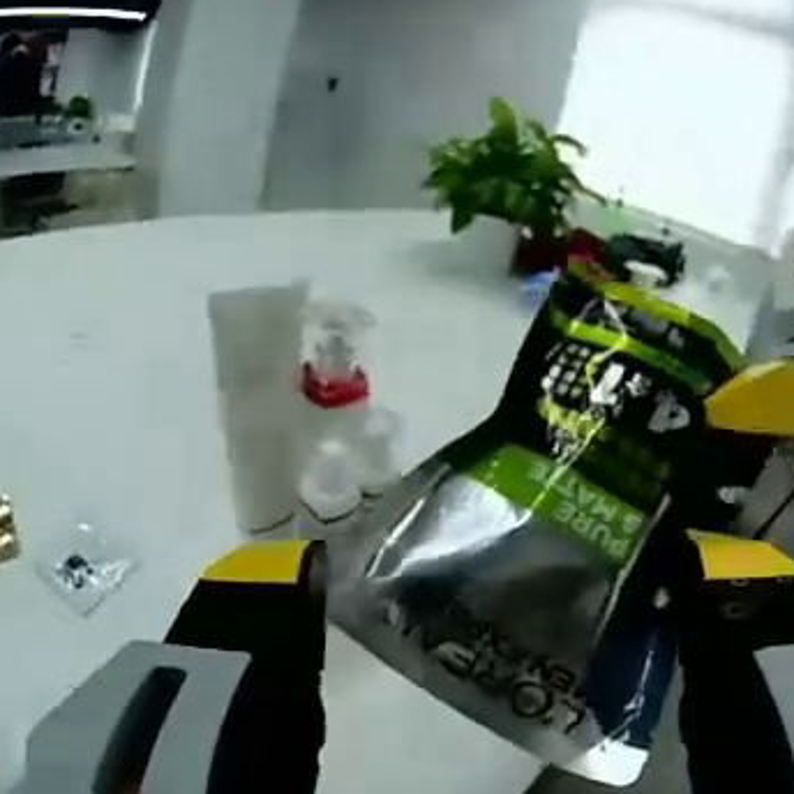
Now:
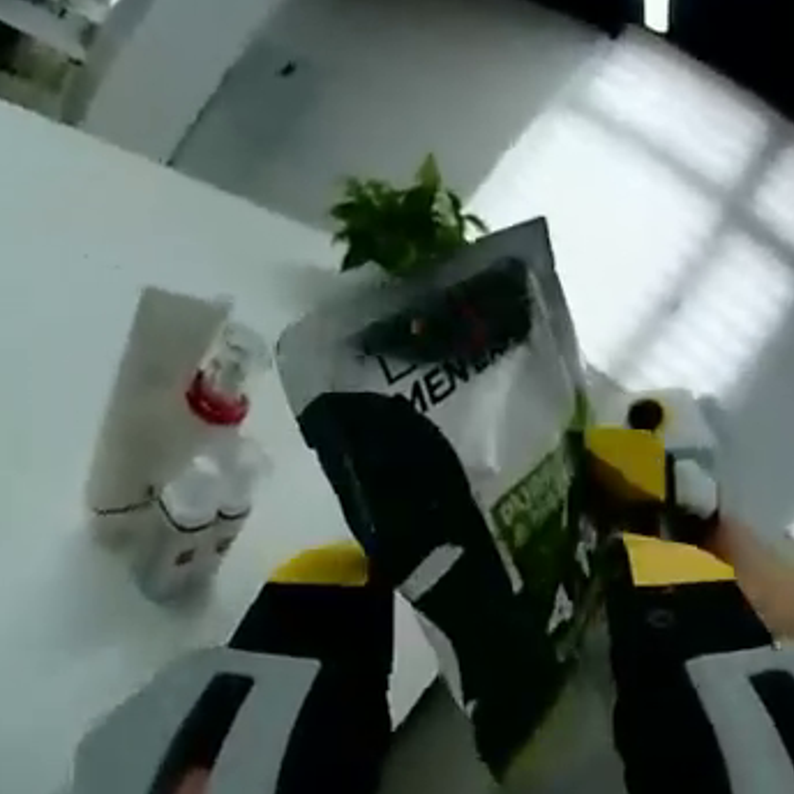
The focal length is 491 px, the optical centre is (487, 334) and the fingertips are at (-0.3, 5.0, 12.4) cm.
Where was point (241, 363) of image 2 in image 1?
[343, 337]
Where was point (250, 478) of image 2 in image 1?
[386, 444]
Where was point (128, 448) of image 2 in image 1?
[253, 460]
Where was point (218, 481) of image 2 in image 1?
[348, 458]
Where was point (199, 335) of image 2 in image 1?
[287, 324]
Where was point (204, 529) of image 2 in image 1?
[351, 514]
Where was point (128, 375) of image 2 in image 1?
[229, 390]
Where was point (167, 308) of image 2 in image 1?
[238, 306]
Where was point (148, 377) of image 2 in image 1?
[245, 382]
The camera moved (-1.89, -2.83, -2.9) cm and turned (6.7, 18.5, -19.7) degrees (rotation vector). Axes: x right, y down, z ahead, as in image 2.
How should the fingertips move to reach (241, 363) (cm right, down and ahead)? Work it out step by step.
Match in image 1: (343, 337)
Lens distortion: too large to triangulate
Depth by eye ≈ 25.3 cm
Right of the camera ≈ -14.0 cm
Down from the camera ≈ 1.7 cm
Offset = (right, down, depth) − fingertips = (-14.0, 1.7, 25.3) − (-0.3, 5.0, 12.4) = (-13.7, -3.3, 12.9) cm
Would the fingertips close on that exact spot? no
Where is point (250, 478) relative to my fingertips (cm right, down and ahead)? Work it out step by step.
Match in image 1: (386, 444)
Lens distortion: too large to triangulate
Depth by eye ≈ 24.7 cm
Right of the camera ≈ -13.5 cm
Down from the camera ≈ 8.2 cm
Offset = (right, down, depth) − fingertips = (-13.5, 8.2, 24.7) − (-0.3, 5.0, 12.4) = (-13.2, 3.2, 12.3) cm
Would the fingertips close on that exact spot? no
